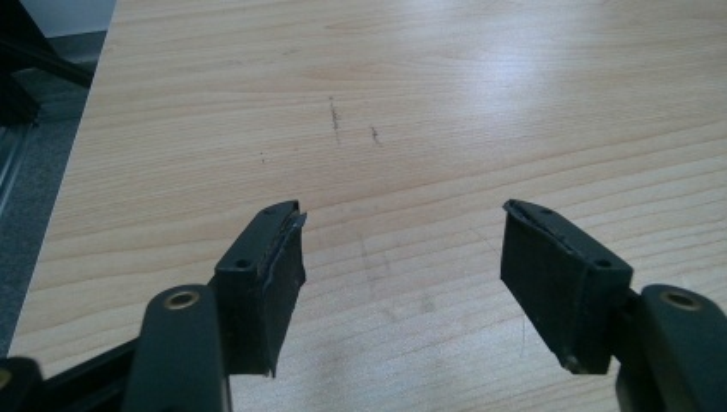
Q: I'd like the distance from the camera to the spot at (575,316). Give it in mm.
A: Approximately 73 mm
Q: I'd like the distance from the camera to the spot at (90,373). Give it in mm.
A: Approximately 60 mm
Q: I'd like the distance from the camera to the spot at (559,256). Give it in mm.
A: Approximately 78 mm
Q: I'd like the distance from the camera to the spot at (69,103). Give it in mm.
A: Approximately 1167 mm
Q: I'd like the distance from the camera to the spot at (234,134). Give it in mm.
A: Approximately 215 mm
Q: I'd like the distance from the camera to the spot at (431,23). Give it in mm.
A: Approximately 278 mm
